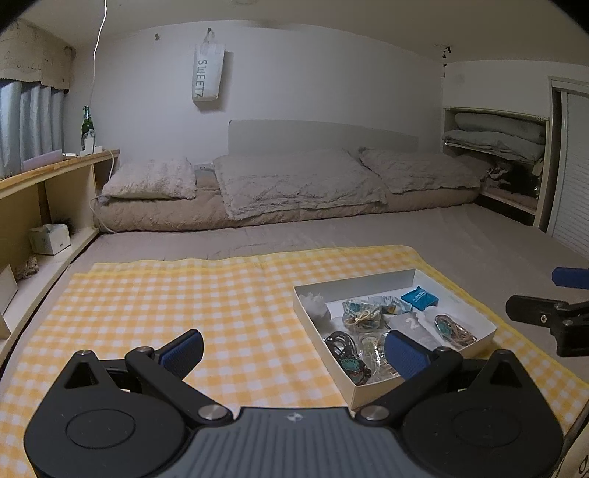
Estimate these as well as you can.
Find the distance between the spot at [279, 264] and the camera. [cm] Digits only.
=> 74.1
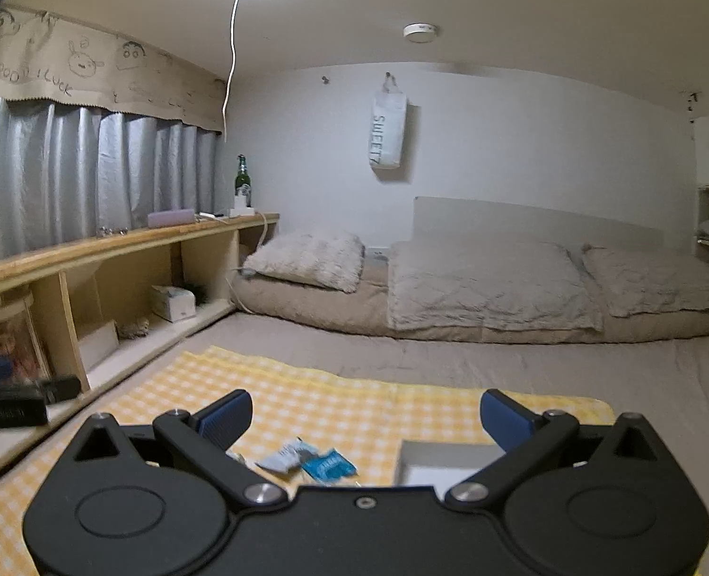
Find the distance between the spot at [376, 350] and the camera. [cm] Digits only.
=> 96.8
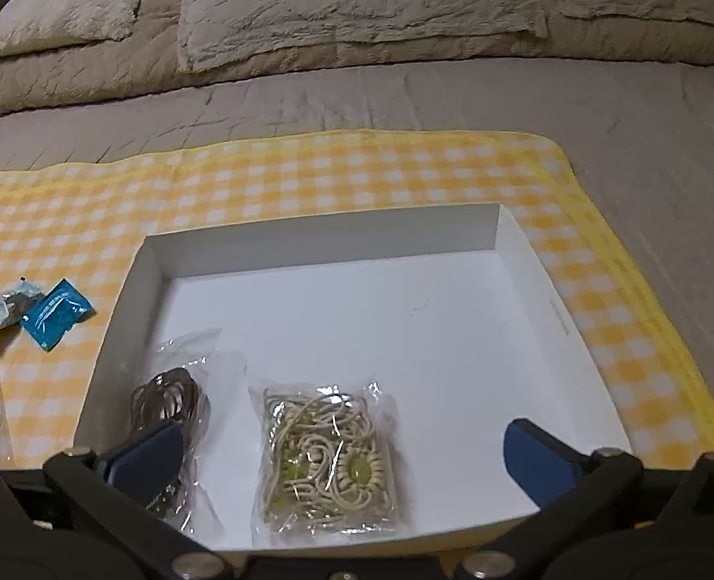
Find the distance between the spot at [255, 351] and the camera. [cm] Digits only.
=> 37.3
